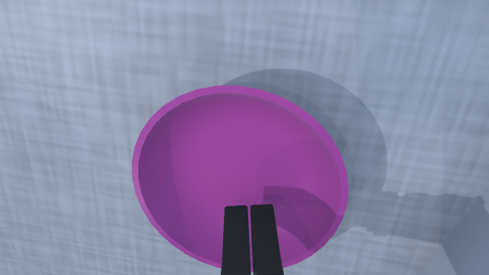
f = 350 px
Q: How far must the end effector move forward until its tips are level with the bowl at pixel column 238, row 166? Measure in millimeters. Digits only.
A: 17
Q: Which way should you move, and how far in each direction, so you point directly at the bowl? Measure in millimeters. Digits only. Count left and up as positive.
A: (+5, +18)
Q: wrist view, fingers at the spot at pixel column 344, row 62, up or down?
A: up
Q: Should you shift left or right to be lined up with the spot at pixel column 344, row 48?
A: right
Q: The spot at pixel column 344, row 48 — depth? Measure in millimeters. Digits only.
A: 138
